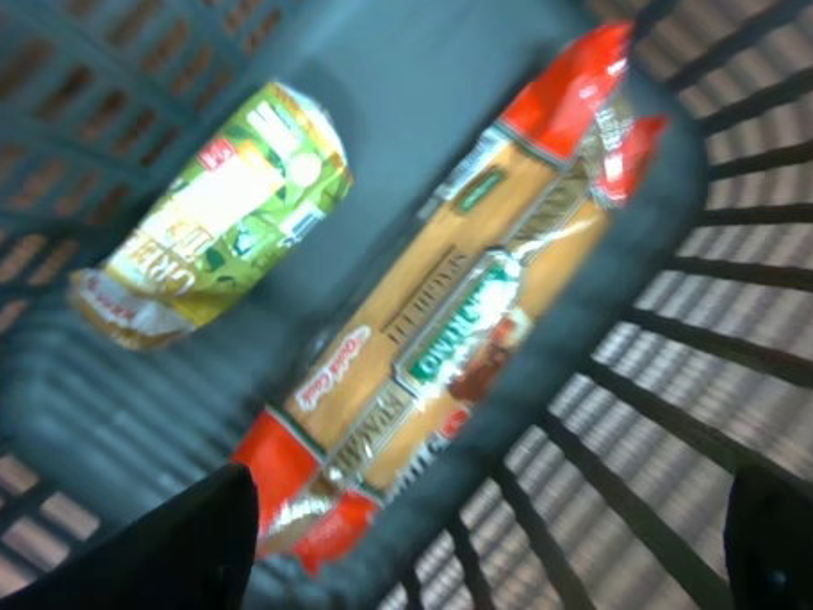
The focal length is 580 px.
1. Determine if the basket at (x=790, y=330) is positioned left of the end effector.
No
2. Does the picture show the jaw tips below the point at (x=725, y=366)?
Yes.
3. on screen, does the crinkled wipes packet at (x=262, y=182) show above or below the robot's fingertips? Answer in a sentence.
In the 2D image, the crinkled wipes packet at (x=262, y=182) is above the robot's fingertips.
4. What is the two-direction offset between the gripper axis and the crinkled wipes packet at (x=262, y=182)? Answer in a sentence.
The offset is 98 millimetres left and 1 millimetre up.
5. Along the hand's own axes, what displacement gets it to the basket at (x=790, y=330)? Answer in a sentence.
In the tool frame, the offset from the fingertips to the basket at (x=790, y=330) is 111 millimetres right, 32 millimetres down and 109 millimetres forward.
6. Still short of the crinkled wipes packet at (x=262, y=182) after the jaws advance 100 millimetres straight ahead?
Yes
